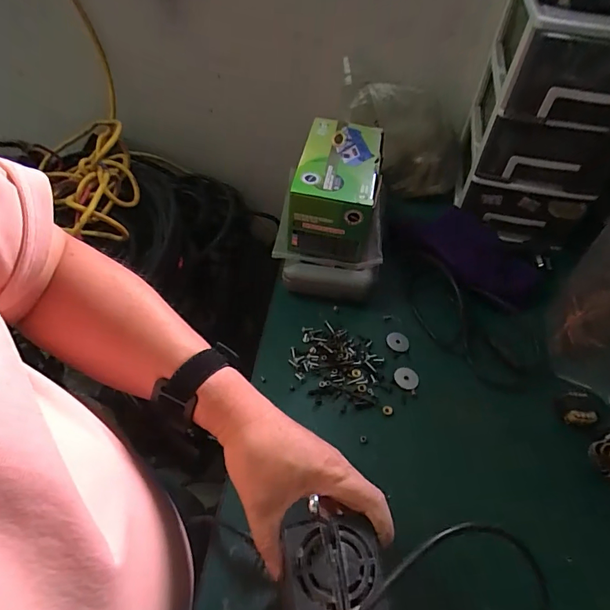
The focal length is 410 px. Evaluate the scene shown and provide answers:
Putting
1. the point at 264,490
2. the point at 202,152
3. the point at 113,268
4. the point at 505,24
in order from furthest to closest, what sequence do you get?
1. the point at 202,152
2. the point at 505,24
3. the point at 113,268
4. the point at 264,490

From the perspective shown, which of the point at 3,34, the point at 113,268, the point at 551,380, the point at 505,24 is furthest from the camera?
the point at 3,34

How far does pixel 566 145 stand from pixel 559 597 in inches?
19.59

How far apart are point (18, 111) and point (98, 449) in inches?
38.23

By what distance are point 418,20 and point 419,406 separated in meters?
0.666

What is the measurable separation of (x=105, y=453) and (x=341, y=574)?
168 millimetres

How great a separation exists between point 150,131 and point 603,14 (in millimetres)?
1074

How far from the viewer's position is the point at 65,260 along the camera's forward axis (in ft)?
1.015

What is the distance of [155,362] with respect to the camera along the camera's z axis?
1.007 feet

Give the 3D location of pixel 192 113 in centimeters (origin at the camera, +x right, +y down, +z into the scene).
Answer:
(-28.4, -48.4, 104.7)

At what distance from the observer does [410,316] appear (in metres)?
0.549

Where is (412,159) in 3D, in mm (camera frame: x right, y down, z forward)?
(177, -240, 682)

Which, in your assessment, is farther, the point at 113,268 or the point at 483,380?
the point at 483,380

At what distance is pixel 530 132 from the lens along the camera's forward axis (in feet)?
1.692

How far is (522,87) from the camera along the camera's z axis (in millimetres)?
490

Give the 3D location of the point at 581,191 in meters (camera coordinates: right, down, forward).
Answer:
(0.377, -0.155, 0.564)

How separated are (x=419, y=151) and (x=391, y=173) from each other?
0.056m

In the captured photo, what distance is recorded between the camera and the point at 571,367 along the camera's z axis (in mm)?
488

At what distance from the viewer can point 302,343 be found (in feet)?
1.730

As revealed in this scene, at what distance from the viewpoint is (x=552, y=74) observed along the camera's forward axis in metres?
0.469

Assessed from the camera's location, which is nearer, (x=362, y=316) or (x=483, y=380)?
(x=483, y=380)

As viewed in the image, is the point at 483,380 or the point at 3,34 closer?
the point at 483,380

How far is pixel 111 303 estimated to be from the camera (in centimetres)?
31.4
